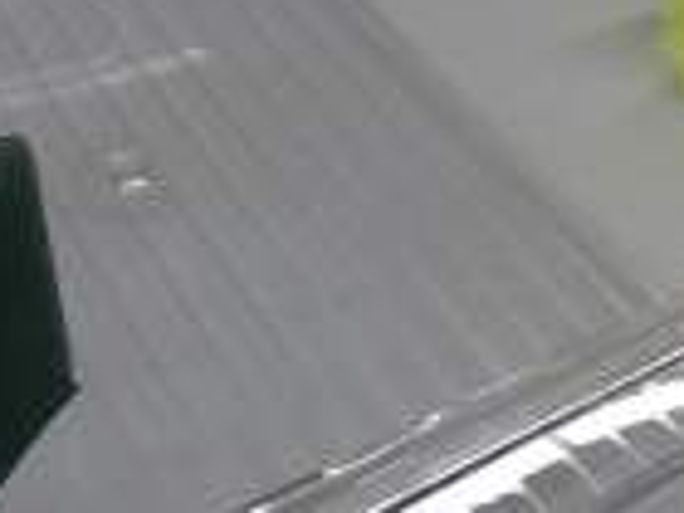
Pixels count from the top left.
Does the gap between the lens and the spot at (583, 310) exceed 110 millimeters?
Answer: Yep
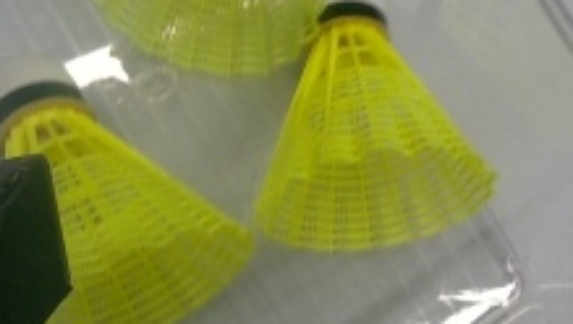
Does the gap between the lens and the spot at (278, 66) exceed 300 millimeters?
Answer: Nope
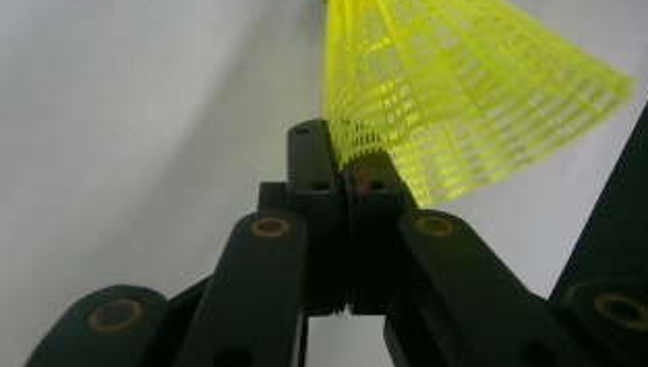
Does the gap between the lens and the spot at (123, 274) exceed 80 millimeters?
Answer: Yep
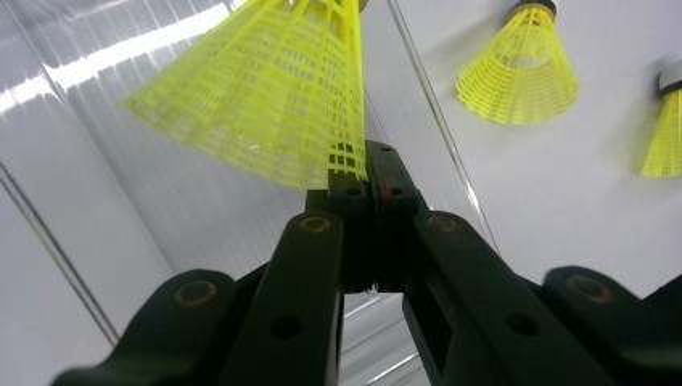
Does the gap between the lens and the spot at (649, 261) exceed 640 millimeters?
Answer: Nope
